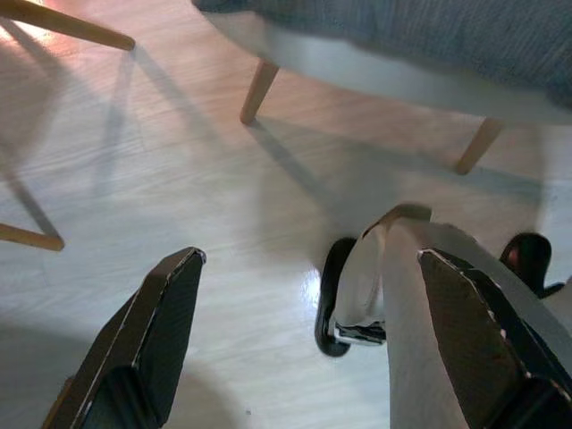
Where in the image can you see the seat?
[384, 72]

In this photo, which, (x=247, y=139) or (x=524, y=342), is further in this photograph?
(x=247, y=139)

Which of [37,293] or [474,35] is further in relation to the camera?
[37,293]

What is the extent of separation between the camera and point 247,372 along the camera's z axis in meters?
0.673

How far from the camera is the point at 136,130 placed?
2.189 ft

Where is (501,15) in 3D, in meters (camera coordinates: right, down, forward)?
(0.090, -0.083, 0.153)

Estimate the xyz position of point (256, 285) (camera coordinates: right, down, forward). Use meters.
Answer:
(-0.058, 0.131, 0.663)

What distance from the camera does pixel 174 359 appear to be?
8.5 centimetres

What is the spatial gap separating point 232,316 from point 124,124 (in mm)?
404

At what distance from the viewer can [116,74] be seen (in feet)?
2.204

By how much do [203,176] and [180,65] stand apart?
0.208 m

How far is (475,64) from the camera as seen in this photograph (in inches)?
7.16

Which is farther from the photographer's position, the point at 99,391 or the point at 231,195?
the point at 231,195

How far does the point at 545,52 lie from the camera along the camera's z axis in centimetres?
16.0

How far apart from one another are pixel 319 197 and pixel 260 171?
0.380 feet

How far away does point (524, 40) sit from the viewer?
15.8 cm

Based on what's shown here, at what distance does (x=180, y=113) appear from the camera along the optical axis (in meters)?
0.663

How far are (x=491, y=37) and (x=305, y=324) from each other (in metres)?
0.578
